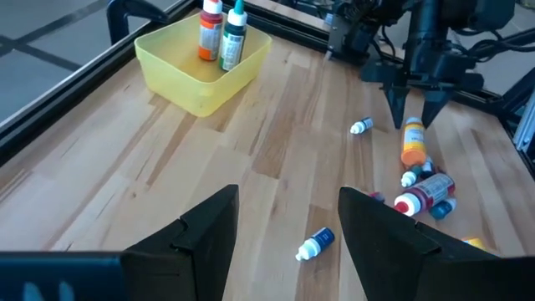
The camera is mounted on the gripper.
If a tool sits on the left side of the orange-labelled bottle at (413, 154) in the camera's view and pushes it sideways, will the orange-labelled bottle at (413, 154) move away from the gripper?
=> yes
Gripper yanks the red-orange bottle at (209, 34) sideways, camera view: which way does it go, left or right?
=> right
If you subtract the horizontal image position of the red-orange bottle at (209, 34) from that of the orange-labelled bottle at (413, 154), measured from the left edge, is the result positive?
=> yes
